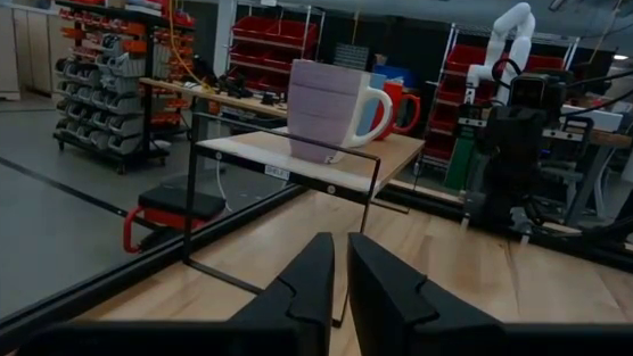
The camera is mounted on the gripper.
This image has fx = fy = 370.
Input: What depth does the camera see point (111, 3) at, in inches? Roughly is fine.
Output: 116
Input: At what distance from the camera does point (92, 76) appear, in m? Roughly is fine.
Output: 3.10
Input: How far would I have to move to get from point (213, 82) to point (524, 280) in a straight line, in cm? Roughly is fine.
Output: 277
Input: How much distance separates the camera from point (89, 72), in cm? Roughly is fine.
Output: 313
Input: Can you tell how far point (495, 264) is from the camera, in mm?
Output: 566
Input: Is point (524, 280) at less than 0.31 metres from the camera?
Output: No
